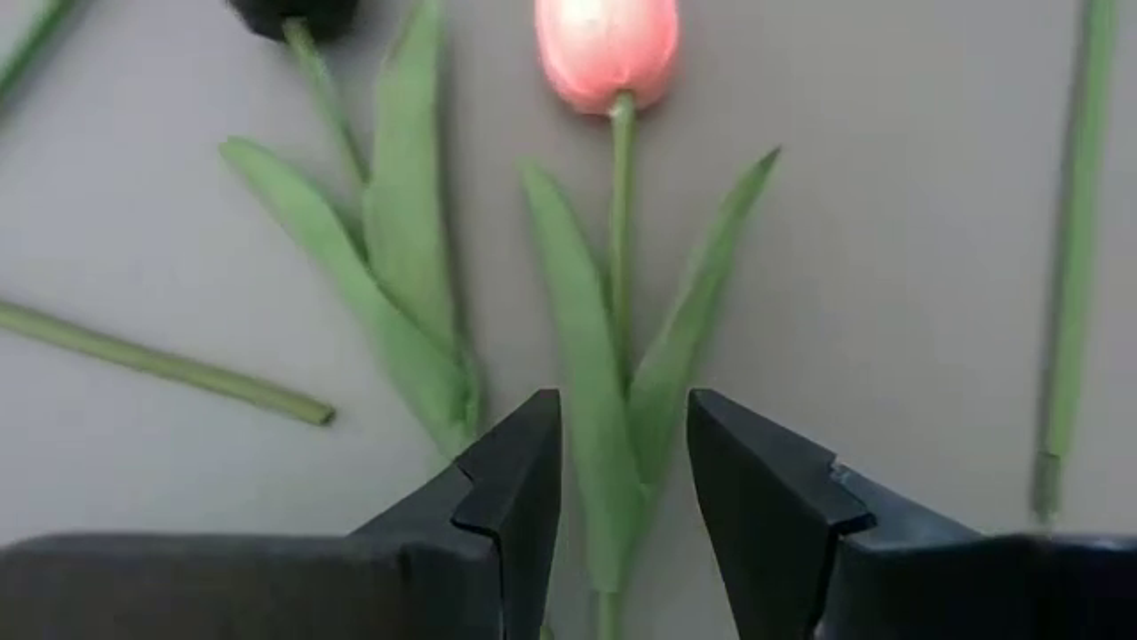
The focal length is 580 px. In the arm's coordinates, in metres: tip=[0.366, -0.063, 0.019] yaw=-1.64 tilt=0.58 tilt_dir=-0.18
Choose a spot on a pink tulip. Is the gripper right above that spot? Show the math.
Pink tulip: at (606, 38)
Spot straight below the gripper: (615, 430)
Offset right in the image ~ -0.003 m
Offset up in the image ~ 0.079 m
Image right, in the arm's axes = (cos(yaw), sin(yaw)) = (cos(-1.64), sin(-1.64)) = (-0.069, -0.998)
Image up, in the arm's axes = (-sin(yaw), cos(yaw)) = (0.998, -0.069)
Move = offset right * image right + offset up * image up = -0.003 * (-0.069, -0.998) + 0.079 * (0.998, -0.069) = (0.079, -0.002) m
New position = tip + move = (0.366, -0.063) + (0.079, -0.002) = (0.445, -0.065) m
Distance to move = sqrt(0.079**2 + (-0.002)**2) = 0.079 m
Lined up (within 0.02 m)? 0.079 >= 0.02, so no
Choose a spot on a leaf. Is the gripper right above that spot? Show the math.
Leaf: at (661, 381)
Spot straight below the gripper: (615, 430)
Offset right in the image ~ 0.010 m
Offset up in the image ~ 0.011 m
Image right, in the arm's axes = (cos(yaw), sin(yaw)) = (cos(-1.64), sin(-1.64)) = (-0.069, -0.998)
Image up, in the arm's axes = (-sin(yaw), cos(yaw)) = (0.998, -0.069)
Move = offset right * image right + offset up * image up = 0.010 * (-0.069, -0.998) + 0.011 * (0.998, -0.069) = (0.010, -0.011) m
New position = tip + move = (0.366, -0.063) + (0.010, -0.011) = (0.376, -0.074) m
Distance to move = sqrt(0.010**2 + (-0.011)**2) = 0.015 m
Lined up (within 0.02 m)? 0.015 < 0.02, so yes
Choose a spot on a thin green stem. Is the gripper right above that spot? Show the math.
Thin green stem: at (1091, 100)
Spot straight below the gripper: (615, 430)
Offset right in the image ~ 0.132 m
Offset up in the image ~ 0.088 m
Image right, in the arm's axes = (cos(yaw), sin(yaw)) = (cos(-1.64), sin(-1.64)) = (-0.069, -0.998)
Image up, in the arm's axes = (-sin(yaw), cos(yaw)) = (0.998, -0.069)
Move = offset right * image right + offset up * image up = 0.132 * (-0.069, -0.998) + 0.088 * (0.998, -0.069) = (0.079, -0.138) m
New position = tip + move = (0.366, -0.063) + (0.079, -0.138) = (0.445, -0.201) m
Distance to move = sqrt(0.079**2 + (-0.138)**2) = 0.159 m
Lined up (within 0.02 m)? 0.159 >= 0.02, so no
